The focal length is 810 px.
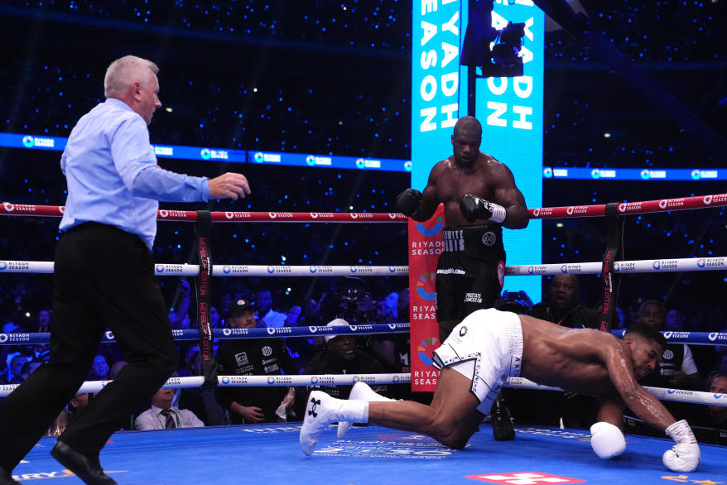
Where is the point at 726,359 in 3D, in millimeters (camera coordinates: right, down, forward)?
(2173, 701, 4877)

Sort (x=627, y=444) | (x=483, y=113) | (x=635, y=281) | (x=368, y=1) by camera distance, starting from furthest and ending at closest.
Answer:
(x=368, y=1)
(x=635, y=281)
(x=483, y=113)
(x=627, y=444)

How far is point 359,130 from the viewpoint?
15.7 m

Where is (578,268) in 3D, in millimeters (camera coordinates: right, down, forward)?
(861, 105, 3256)

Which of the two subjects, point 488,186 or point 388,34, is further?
point 388,34

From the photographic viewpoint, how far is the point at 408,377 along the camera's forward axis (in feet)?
11.6

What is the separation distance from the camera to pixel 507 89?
29.9ft

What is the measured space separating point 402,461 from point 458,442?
0.99 ft

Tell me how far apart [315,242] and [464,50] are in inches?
307

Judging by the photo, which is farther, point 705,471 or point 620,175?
point 620,175

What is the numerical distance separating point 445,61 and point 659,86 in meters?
3.24

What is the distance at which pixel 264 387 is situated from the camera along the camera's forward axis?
406 cm

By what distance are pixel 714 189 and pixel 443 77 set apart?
9285 millimetres

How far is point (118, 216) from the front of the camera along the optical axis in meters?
2.00

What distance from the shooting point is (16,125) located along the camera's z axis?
12351 millimetres

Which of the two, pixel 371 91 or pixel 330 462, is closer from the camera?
pixel 330 462

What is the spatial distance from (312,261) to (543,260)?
4.62 metres

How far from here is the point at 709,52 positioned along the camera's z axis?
646 inches

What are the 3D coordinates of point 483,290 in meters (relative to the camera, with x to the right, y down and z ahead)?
(0.48, 0.19, 3.26)

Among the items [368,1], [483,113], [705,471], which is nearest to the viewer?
[705,471]

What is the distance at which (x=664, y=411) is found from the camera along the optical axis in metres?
2.48

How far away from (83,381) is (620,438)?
1553mm

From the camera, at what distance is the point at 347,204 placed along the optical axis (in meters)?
15.5
